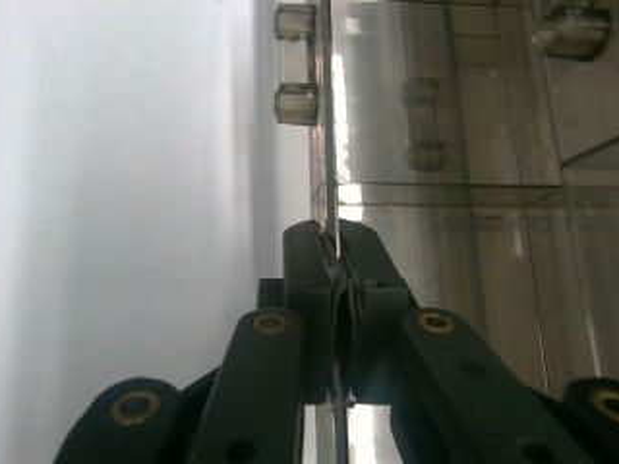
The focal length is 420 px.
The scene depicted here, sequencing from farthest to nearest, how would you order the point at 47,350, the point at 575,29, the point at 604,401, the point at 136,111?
the point at 136,111 > the point at 47,350 > the point at 575,29 > the point at 604,401

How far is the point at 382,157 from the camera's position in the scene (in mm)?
169

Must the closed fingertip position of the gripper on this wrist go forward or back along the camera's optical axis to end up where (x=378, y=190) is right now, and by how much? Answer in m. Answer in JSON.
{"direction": "forward", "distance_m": 0.053}

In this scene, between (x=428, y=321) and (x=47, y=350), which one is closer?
(x=428, y=321)

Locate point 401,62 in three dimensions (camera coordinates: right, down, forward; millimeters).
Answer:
(38, -71, 178)

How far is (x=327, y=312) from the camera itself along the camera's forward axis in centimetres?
7.7

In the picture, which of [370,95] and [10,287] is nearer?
[10,287]

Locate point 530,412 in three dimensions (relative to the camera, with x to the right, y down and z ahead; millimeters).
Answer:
(28, 23, 54)

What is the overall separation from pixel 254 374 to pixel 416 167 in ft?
0.420

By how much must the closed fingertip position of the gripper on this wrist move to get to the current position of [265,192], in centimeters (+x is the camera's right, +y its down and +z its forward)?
(-2.1, -2.2, 5.1)

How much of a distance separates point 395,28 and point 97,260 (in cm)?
15.3

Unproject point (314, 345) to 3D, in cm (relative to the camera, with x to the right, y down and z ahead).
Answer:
(0.1, 2.1, 7.7)

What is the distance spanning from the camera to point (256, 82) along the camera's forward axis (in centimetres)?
17.2

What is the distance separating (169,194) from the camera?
15.8cm

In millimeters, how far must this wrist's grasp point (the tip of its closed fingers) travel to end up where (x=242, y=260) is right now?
53

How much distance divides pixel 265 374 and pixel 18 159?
5.71 inches

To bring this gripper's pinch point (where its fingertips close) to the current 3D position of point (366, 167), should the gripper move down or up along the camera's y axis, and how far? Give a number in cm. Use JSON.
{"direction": "up", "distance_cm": 3.2}

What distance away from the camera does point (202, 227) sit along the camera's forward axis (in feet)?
0.514

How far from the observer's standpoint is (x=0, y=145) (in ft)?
0.497

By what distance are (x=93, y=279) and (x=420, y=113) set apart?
14.2 cm

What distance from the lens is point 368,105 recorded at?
17.3 cm

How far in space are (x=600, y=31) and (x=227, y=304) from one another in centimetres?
12.9

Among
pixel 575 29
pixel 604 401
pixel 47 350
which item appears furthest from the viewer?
pixel 47 350

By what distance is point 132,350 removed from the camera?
144 millimetres

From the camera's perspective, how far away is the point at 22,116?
0.155m

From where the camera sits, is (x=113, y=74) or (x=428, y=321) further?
(x=113, y=74)

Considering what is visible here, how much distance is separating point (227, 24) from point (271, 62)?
26 millimetres
